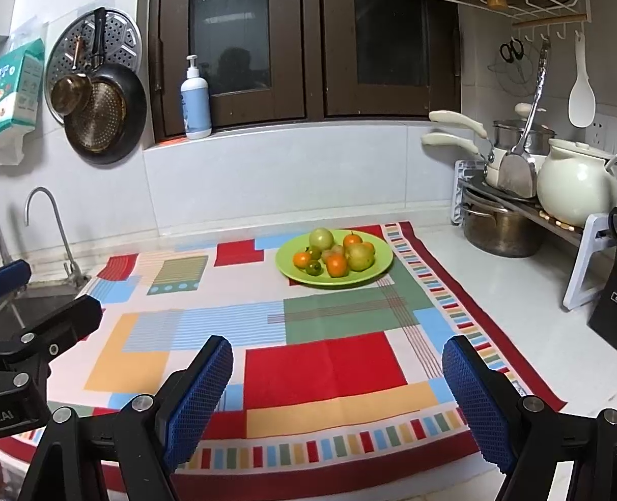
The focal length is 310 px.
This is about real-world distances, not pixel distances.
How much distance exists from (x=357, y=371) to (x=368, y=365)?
0.02 metres

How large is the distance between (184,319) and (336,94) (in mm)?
570

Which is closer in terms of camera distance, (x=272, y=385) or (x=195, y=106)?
(x=272, y=385)

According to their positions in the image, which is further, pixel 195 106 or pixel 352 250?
pixel 195 106

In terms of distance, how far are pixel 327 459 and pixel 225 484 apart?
10.2 centimetres

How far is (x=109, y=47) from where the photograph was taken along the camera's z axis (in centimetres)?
48.1

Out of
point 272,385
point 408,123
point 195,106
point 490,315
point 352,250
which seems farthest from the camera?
point 408,123

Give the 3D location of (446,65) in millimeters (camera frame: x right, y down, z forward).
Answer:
(339, -475, 640)

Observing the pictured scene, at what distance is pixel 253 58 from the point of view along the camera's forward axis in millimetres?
615

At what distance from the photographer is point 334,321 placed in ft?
1.46

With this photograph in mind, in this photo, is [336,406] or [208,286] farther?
[208,286]

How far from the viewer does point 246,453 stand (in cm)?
26.1

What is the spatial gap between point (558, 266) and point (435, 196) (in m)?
0.35

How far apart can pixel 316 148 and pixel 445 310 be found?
422 millimetres

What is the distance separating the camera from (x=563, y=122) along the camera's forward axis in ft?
1.54

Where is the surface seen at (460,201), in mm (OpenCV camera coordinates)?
(366, -120, 688)

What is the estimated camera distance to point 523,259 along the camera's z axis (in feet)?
1.80

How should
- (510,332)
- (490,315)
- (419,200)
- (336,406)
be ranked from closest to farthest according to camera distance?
(336,406) < (510,332) < (490,315) < (419,200)

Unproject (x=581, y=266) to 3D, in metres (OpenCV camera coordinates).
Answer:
(0.399, 0.025, 0.333)

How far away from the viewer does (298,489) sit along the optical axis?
0.729 feet

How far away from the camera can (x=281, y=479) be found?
233mm

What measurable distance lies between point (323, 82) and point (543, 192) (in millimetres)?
520

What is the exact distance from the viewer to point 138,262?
0.66m
